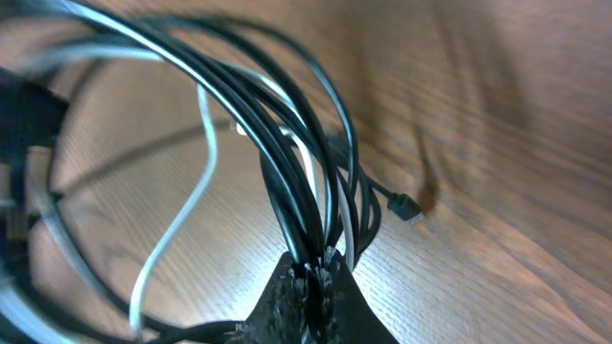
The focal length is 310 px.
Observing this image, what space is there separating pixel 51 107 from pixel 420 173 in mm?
205

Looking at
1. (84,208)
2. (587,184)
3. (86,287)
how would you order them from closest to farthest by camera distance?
1. (587,184)
2. (86,287)
3. (84,208)

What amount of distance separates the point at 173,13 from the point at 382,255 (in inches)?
13.90

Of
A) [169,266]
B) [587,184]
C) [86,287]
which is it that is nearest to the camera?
[587,184]

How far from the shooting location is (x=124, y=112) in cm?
37.5

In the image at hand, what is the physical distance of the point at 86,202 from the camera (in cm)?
38.2

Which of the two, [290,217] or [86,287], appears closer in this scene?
[290,217]

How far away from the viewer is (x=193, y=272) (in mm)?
294

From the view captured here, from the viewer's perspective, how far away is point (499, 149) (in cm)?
20.2

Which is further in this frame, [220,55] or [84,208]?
[84,208]

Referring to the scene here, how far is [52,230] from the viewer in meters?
0.41

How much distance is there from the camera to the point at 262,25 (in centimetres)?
30.2

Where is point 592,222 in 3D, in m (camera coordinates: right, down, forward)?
(0.163, 0.029, 0.177)

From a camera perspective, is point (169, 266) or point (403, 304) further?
point (169, 266)

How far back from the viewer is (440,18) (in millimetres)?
230

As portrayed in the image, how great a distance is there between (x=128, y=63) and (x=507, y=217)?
43.1cm

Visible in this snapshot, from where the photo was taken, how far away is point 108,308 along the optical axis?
1.111 feet

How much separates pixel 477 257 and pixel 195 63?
19.9 cm

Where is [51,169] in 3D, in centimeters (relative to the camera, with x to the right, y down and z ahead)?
(-35.6, -0.3, 42.9)

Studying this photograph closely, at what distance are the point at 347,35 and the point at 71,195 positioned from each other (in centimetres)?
39.4

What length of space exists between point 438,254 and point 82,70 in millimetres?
501

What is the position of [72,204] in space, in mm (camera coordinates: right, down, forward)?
(-300, 41, 395)

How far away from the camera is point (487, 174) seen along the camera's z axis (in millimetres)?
203
